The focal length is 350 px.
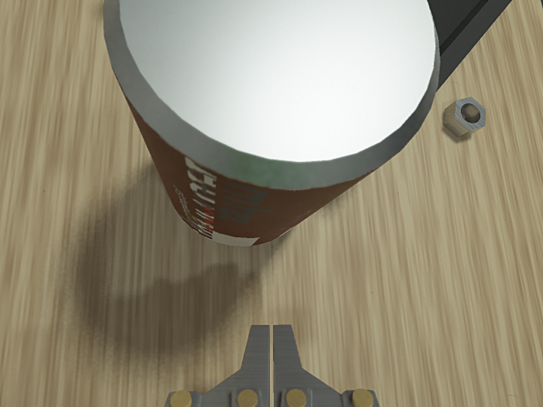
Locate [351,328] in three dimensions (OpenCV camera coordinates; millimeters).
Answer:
(39, 61, 168)

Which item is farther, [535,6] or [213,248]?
[535,6]

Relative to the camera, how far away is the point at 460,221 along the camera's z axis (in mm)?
192

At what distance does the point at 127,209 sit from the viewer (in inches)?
6.41

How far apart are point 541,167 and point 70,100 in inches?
10.58

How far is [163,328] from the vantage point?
0.154 metres

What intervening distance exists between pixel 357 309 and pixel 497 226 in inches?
3.84

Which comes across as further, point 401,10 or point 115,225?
point 115,225

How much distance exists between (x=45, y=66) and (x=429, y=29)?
0.584 ft

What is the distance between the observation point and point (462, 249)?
0.619ft

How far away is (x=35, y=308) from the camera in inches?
5.79

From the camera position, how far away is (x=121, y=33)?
64 millimetres

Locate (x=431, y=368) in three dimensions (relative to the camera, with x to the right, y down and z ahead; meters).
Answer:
(0.079, 0.082, 0.171)

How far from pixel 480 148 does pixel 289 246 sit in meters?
0.132

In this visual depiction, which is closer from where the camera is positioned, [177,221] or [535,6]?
[177,221]

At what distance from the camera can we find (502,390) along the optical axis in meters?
0.174

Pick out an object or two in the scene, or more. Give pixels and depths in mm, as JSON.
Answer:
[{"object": "nut", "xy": [470, 114], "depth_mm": 206}, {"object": "can", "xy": [270, 100], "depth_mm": 66}]

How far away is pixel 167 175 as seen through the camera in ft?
0.313
